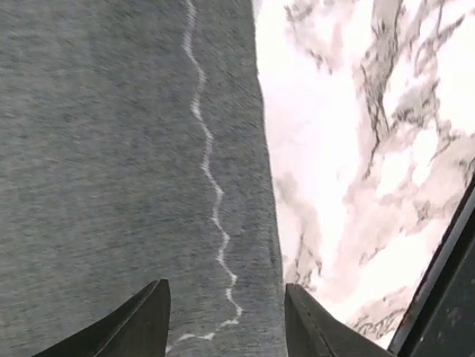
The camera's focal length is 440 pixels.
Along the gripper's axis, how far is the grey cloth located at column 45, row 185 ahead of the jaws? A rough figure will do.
4 cm
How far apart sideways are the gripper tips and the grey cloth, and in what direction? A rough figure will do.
Left by 7 cm
